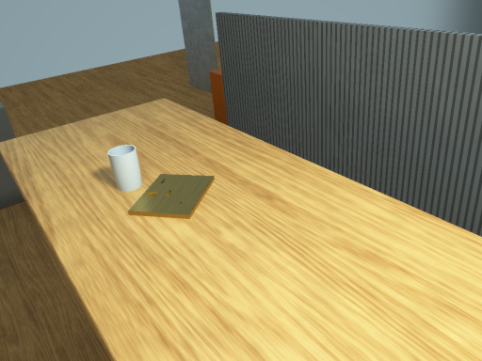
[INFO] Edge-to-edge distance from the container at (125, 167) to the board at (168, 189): 2.6 centimetres
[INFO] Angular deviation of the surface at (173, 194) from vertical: 86 degrees
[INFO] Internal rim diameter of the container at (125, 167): 4.8 centimetres
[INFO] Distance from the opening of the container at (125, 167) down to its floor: 6.9 centimetres
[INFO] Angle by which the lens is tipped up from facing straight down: 62 degrees
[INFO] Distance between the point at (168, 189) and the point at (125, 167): 9.1 centimetres
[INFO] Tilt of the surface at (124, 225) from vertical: 90 degrees
